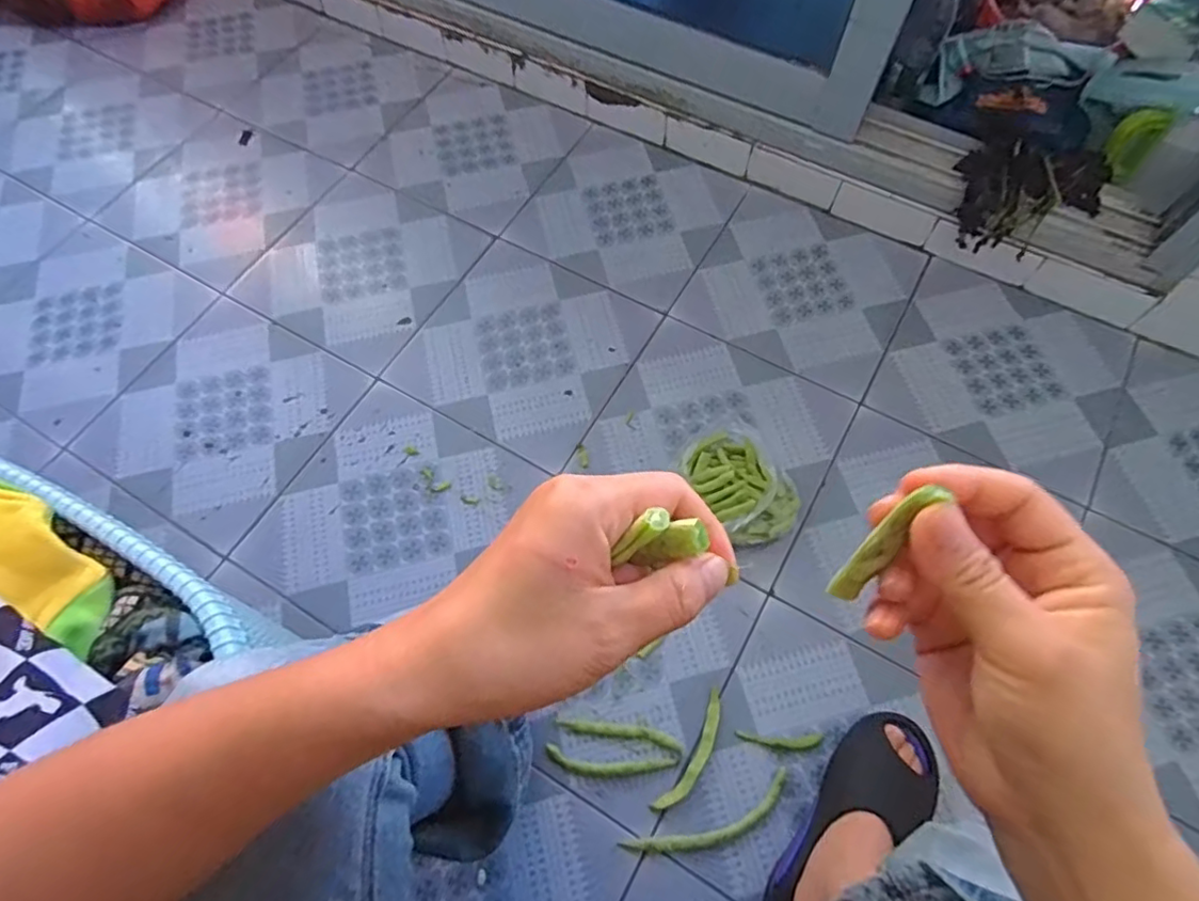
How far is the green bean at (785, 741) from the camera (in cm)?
69.2
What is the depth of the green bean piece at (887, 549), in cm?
22.6
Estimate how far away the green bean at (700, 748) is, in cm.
69.0
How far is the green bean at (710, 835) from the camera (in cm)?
66.3
